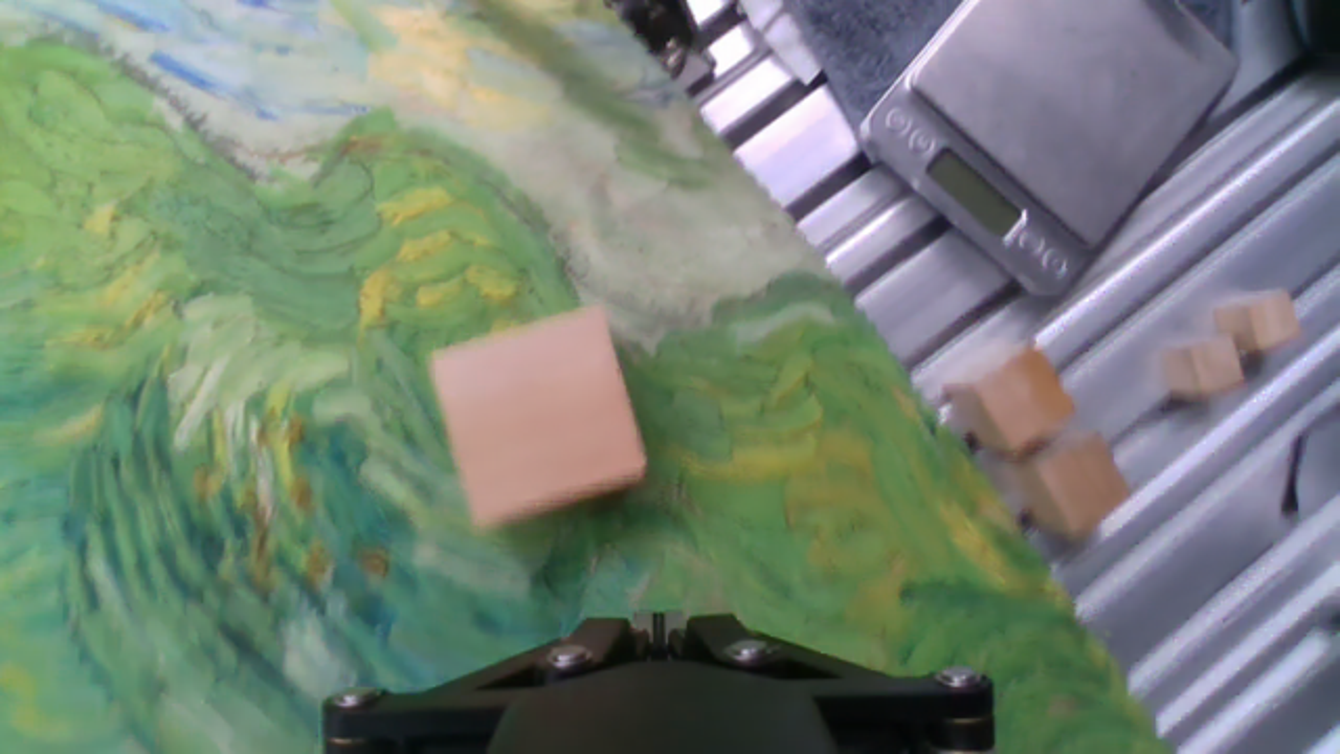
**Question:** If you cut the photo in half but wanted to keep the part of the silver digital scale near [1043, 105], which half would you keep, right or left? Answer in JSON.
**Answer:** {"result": "right"}

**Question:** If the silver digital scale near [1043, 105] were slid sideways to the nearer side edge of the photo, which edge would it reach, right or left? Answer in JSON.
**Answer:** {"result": "right"}

